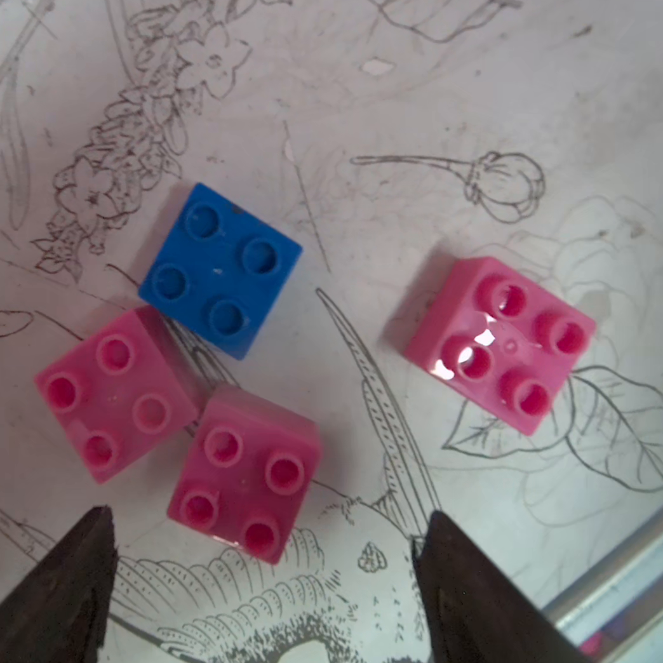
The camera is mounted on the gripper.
From the hand's current position, the glossy blue square near (223,264) is to the left.
In the pointing direction, the distance still to close between the jaws and the glossy blue square near (223,264) is 37 millimetres.
To aim directly at the glossy blue square near (223,264), the end effector must shift, in its own camera frame, up.
The pink brick near (499,341) lies roughly 70 millimetres from the fingertips.
